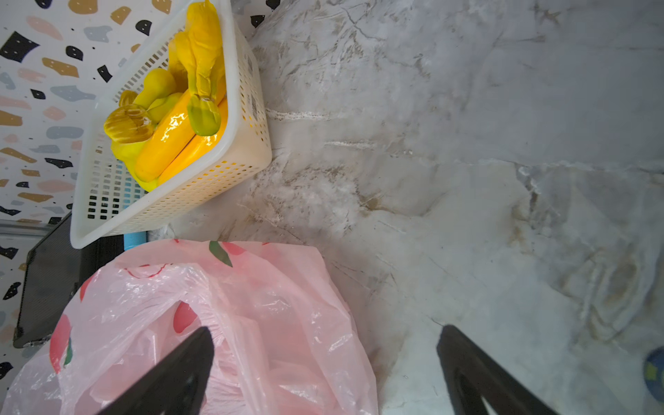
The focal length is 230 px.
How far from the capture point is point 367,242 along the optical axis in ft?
0.802

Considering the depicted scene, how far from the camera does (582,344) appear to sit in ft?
0.530

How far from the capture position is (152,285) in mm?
205

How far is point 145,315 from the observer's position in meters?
0.212

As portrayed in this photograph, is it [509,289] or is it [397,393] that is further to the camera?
[397,393]

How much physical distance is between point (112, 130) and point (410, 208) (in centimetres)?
33.5

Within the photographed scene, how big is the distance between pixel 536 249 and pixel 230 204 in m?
0.357

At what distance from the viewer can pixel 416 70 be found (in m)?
0.257

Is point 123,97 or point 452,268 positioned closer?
point 452,268

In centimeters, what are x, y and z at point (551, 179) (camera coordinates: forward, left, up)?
(18.6, -18.0, 2.0)

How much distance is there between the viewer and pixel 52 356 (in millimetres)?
227

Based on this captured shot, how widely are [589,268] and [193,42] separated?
1.320ft

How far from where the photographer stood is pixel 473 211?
0.676ft

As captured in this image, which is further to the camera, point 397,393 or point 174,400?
point 397,393

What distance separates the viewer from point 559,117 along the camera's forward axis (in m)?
0.192

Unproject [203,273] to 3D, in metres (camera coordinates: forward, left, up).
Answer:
(0.191, 0.101, -0.051)

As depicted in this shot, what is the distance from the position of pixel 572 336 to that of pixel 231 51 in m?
0.379
